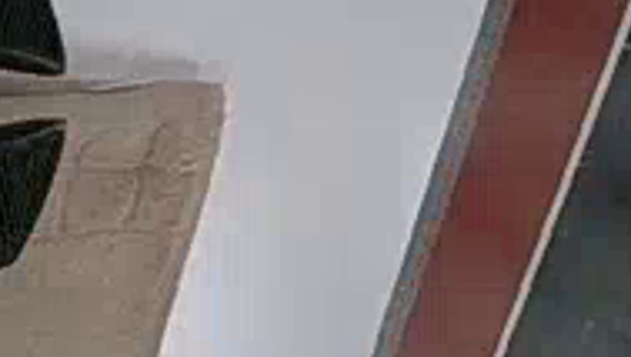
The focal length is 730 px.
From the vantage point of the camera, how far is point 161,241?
13.27 inches

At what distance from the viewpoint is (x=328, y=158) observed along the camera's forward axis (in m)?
0.434

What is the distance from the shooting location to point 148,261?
34.0 centimetres

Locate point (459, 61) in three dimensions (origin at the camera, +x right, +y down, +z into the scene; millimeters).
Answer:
(95, -78, 474)

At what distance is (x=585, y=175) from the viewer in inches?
125.76

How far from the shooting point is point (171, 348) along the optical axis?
41.7 cm

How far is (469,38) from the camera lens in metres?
0.468

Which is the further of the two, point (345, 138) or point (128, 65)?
point (345, 138)

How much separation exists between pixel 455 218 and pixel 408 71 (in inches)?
81.49

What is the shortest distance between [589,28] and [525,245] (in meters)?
0.935

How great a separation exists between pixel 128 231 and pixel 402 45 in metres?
0.201

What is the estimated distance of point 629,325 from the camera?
16.449 ft

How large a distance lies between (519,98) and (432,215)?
0.503 metres

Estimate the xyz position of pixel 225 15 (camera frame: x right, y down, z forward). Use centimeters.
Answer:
(-4.3, -7.8, 33.6)

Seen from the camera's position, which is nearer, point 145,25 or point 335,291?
point 145,25

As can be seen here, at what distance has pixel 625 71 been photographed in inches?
118.88

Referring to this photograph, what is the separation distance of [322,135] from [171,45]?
0.402ft

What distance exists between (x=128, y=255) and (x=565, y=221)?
10.401 ft

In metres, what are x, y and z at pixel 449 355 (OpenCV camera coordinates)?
(0.522, 0.685, 2.927)

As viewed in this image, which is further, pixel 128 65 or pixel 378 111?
pixel 378 111

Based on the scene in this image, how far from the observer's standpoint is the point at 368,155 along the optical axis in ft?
1.504
